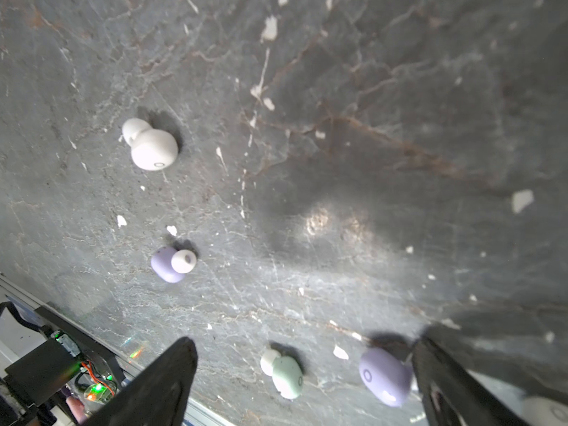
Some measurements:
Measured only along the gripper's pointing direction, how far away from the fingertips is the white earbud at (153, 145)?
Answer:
The white earbud at (153, 145) is 4.1 centimetres ahead.
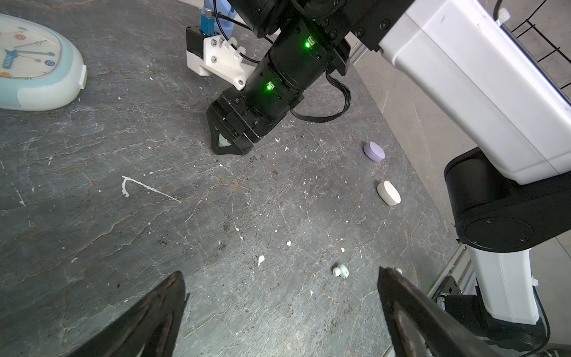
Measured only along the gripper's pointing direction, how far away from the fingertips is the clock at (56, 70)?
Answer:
The clock at (56, 70) is 18.3 centimetres ahead.
